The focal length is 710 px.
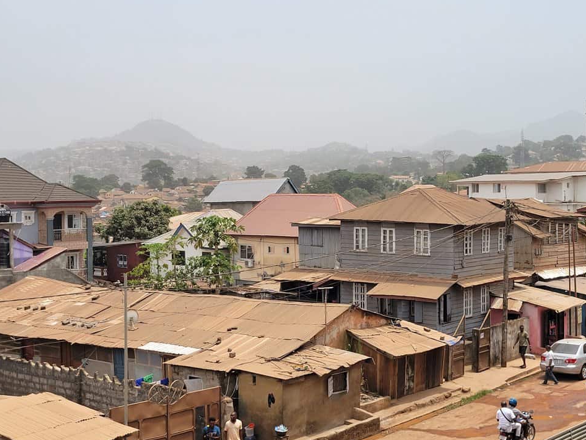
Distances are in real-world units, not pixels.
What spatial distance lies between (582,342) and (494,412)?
6.85 m

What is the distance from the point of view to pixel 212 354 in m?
20.9

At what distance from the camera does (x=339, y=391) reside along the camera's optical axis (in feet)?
68.7

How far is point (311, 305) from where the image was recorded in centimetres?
2402

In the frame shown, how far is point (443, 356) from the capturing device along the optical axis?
1025 inches

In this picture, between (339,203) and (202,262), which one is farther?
(339,203)

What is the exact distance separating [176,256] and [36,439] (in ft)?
118

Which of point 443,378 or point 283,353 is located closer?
point 283,353

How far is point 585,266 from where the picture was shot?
4313 cm

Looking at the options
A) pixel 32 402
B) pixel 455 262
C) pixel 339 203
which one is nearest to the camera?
pixel 32 402

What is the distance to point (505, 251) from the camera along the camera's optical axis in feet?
95.7

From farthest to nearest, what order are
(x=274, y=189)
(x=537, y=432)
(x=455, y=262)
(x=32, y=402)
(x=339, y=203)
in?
(x=274, y=189) > (x=339, y=203) > (x=455, y=262) > (x=537, y=432) > (x=32, y=402)

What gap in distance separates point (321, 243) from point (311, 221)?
150 centimetres

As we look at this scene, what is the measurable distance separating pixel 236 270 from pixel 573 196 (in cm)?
4621

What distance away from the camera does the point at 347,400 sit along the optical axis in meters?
21.3

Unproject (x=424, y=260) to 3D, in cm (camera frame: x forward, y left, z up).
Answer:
(3201, -592, -181)

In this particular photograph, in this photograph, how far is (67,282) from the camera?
36.7m

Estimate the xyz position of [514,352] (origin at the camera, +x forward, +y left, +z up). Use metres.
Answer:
(30.90, -9.59, -5.74)

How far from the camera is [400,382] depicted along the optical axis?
2404 centimetres

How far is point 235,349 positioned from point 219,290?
16883 millimetres

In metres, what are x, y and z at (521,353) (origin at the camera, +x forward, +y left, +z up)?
(29.79, -9.56, -5.56)

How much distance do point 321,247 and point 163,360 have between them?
59.4ft

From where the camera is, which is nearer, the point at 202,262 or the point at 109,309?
the point at 109,309
